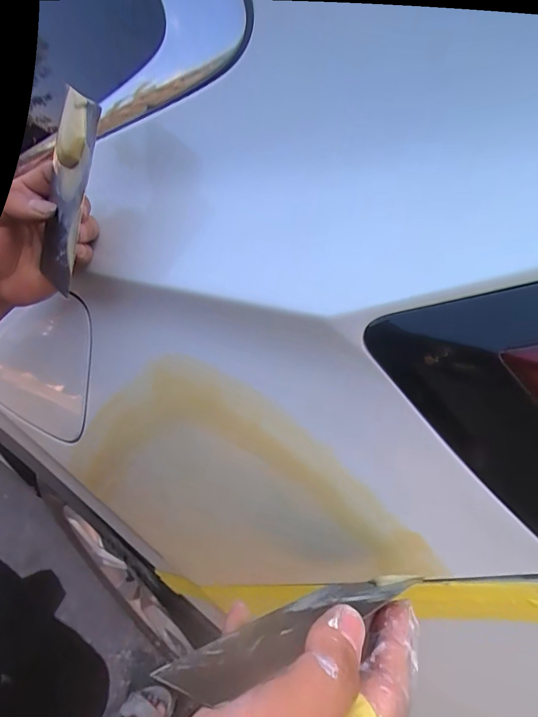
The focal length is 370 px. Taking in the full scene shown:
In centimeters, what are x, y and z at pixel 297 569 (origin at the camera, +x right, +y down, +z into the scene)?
(2.2, 16.5, 29.0)

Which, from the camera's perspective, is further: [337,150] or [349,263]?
[349,263]

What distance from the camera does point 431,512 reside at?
211mm

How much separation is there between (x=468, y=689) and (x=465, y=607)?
229 mm

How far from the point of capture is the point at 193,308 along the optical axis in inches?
10.23

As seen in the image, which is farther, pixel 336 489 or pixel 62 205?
pixel 62 205

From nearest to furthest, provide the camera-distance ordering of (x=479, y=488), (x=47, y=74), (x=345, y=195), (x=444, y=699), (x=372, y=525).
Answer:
(x=479, y=488) < (x=372, y=525) < (x=345, y=195) < (x=47, y=74) < (x=444, y=699)

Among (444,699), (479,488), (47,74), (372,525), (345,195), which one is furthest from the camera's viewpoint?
(444,699)

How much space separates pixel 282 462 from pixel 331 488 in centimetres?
3.6

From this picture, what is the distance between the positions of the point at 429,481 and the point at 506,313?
98 mm

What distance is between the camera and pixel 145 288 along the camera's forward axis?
0.28 meters

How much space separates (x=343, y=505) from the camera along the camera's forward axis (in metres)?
0.24

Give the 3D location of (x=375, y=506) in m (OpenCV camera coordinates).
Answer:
(0.065, 0.091, 0.228)

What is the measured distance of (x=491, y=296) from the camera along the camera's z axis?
17.6 cm

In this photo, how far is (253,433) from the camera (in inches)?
10.13

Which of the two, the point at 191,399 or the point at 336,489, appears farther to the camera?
the point at 191,399

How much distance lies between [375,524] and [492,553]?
6.4cm

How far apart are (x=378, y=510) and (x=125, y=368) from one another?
223 millimetres

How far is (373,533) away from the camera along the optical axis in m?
0.24

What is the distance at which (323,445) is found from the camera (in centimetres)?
23.6

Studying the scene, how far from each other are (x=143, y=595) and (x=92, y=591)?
0.929ft

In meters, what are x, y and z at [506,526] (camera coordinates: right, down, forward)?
(0.126, 0.089, 0.197)

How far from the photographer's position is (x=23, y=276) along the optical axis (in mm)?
306
